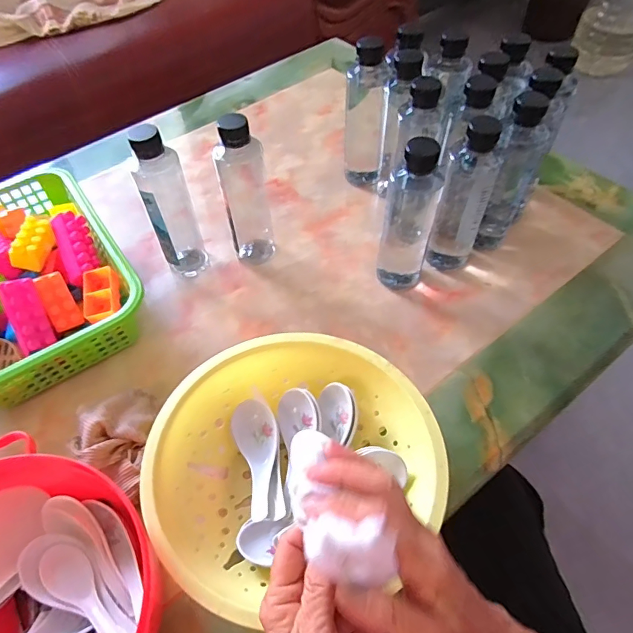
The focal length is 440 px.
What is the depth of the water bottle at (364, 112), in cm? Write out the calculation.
Edges: (372, 36), (355, 186)
Physical span ≈ 19.9 cm
Span in pixels = √((372 − 355)² + (186 − 36)²) = 151 px
Depth = focal length × physical span / span in pixels = 440 × 19.9 / 151 = 58.0 cm
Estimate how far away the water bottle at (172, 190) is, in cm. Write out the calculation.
Edges: (141, 124), (191, 276)
Physical span ≈ 18.6 cm
Span in pixels = √((191 − 141)² + (276 − 124)²) = 160 px
Depth = focal length × physical span / span in pixels = 440 × 18.6 / 160 = 51.2 cm
